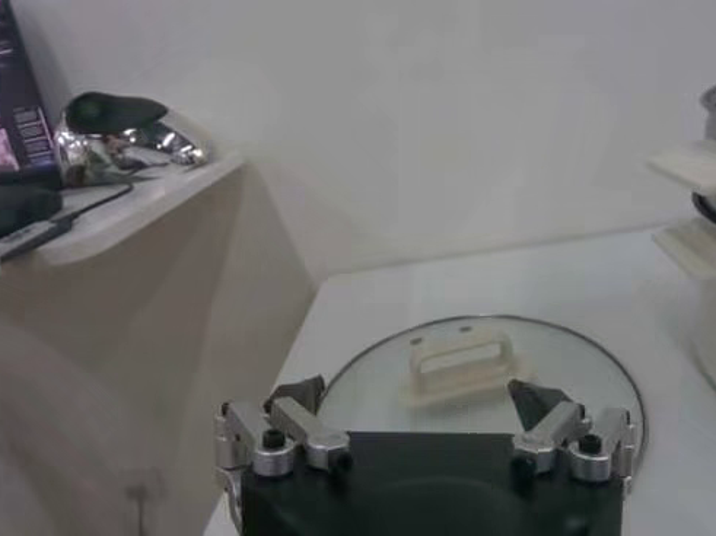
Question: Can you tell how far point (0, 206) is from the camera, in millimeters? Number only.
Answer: 461

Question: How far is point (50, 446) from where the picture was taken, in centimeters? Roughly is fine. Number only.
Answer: 99

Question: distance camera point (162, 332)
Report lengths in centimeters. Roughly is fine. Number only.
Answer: 83

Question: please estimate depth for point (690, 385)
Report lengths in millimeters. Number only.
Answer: 371

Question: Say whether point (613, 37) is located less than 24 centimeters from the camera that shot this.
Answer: No

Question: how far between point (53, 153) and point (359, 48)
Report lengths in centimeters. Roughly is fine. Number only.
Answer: 44

